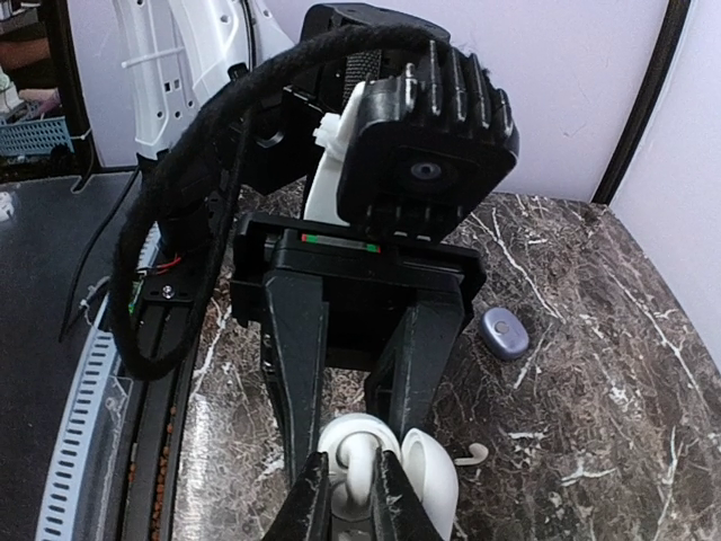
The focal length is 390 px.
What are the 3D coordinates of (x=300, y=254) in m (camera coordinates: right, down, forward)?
(-0.017, -0.006, 0.132)

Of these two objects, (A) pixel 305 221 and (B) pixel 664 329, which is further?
(B) pixel 664 329

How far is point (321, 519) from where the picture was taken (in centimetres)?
6.4

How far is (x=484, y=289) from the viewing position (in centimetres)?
45.7

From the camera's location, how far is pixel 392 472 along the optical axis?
0.079 metres

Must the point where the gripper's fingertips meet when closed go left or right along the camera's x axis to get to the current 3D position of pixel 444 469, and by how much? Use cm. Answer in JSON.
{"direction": "right", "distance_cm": 2.5}

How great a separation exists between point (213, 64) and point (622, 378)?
510 millimetres

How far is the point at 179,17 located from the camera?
0.206 m

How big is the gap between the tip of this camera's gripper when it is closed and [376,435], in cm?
1.3

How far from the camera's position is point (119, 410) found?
297 mm

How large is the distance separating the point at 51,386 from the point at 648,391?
0.669 metres

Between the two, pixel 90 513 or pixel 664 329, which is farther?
pixel 664 329

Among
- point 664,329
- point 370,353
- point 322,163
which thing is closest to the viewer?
point 322,163

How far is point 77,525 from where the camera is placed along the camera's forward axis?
0.214m

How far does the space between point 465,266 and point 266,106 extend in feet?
0.464

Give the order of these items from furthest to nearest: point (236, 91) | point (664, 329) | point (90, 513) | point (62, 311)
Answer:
point (664, 329), point (62, 311), point (90, 513), point (236, 91)

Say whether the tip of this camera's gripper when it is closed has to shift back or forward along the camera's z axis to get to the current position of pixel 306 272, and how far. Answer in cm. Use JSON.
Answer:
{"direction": "forward", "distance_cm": 3.4}

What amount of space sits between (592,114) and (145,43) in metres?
0.716

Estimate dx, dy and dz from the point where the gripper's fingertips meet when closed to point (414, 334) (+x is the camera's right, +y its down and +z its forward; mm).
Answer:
(21, -31, 31)

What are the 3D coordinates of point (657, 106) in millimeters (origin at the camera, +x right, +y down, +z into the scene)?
(586, -314, 527)

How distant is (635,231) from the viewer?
24.30 inches

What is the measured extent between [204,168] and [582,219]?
24.37 inches

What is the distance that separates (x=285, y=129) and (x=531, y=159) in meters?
0.605

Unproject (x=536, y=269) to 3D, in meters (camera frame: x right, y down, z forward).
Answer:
(0.260, -0.002, 0.495)

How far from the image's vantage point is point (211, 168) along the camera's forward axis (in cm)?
37.2

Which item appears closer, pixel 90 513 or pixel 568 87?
pixel 90 513

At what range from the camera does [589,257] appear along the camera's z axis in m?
0.528
